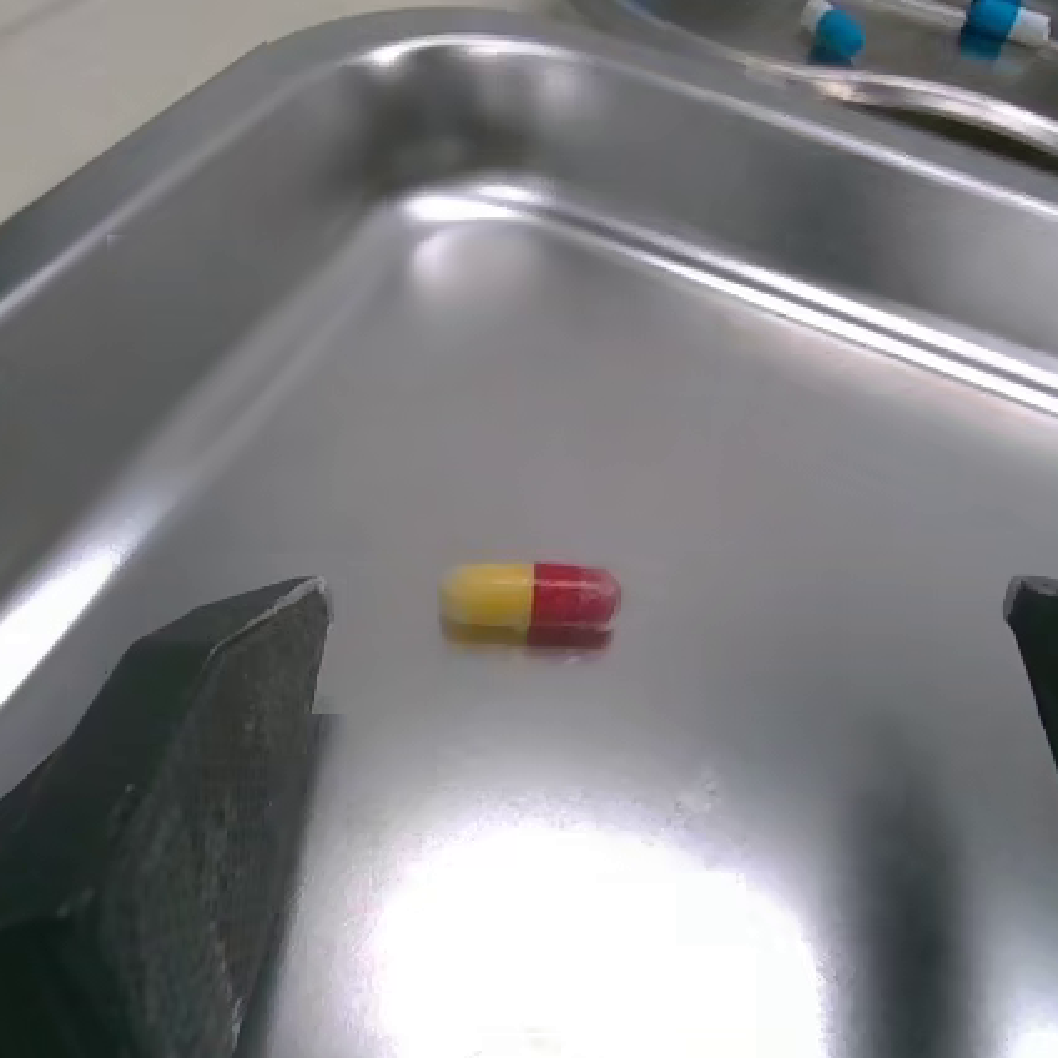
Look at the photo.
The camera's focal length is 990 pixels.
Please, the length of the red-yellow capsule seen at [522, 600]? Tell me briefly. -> Best guess, 2.1 cm.
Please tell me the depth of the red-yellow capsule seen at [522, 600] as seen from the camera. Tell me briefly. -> The red-yellow capsule seen at [522, 600] sits about 11.4 cm away.
